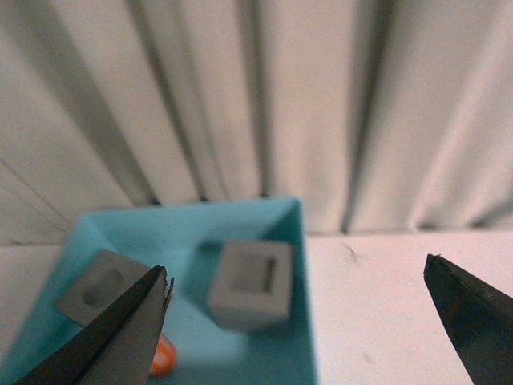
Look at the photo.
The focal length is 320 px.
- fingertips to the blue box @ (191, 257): 41.4 cm
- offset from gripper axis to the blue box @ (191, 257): 11.0 cm to the left; 25.8 cm down
